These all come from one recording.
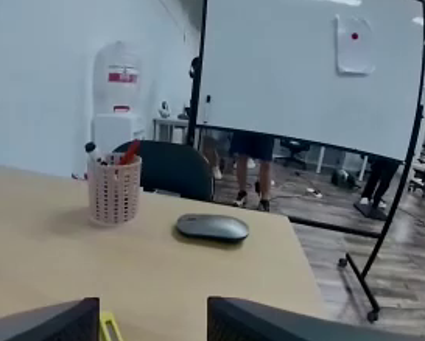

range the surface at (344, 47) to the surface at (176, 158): 952 mm
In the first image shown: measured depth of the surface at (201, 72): 1142 mm
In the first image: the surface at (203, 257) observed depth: 285 mm
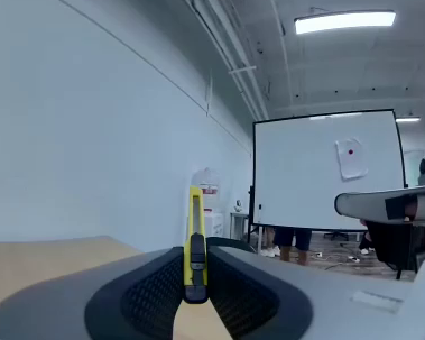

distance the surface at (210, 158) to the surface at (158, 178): 929 mm
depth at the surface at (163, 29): 1312 mm
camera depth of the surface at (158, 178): 1298 mm
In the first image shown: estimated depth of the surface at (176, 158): 842 mm
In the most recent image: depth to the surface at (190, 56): 1735 mm
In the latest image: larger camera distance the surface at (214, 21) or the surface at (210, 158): The surface at (210, 158)
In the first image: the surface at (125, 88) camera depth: 1314 mm
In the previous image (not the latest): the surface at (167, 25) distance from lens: 2495 mm
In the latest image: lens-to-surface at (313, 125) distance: 1195 mm
